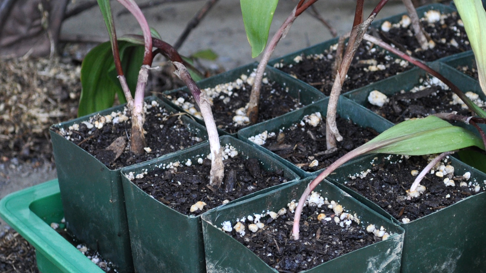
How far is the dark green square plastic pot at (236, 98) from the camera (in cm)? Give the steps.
Edge pixels: (164, 92), (324, 95)
Physical span ~ 11.6 cm
Span in pixels = sqrt((324 - 164)**2 + (95 - 92)**2) = 160 px
Focal length ~ 2340 px
Depth = focal length * physical span / span in pixels = 2340 * 11.6 / 160 = 169.7 cm
